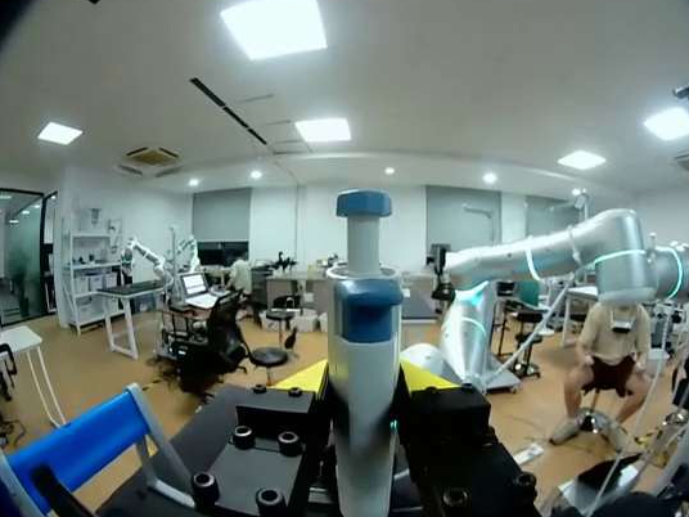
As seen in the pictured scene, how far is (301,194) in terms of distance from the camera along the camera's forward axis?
507.3cm

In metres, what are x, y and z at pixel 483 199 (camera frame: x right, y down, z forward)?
(2.847, -1.220, 5.007)

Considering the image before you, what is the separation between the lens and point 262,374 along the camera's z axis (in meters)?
2.395

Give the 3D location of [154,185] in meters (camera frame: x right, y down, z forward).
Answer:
(-3.788, -1.444, 4.334)

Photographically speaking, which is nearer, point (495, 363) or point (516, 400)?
point (516, 400)

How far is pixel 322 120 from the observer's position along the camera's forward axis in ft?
9.053

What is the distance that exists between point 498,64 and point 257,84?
6.479 ft

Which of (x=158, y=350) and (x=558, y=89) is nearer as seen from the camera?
(x=558, y=89)

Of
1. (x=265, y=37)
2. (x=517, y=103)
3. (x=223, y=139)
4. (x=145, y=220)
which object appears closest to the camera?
(x=265, y=37)

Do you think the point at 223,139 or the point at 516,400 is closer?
the point at 516,400

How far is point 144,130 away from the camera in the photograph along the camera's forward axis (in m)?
2.296

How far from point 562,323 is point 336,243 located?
431.0 centimetres

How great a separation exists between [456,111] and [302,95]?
1.550 m

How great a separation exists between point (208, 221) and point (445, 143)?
15.317ft

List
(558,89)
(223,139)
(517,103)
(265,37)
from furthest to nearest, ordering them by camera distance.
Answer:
1. (223,139)
2. (517,103)
3. (558,89)
4. (265,37)

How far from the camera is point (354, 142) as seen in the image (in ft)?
11.383

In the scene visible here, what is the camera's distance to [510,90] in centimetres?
173.4

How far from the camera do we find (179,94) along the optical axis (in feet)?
5.954

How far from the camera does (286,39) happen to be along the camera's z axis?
1317 millimetres

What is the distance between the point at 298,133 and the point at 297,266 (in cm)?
266.0

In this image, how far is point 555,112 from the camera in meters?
1.803

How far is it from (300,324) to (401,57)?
342.0 cm

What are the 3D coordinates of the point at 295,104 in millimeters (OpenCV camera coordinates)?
(-515, -1536, 2397)
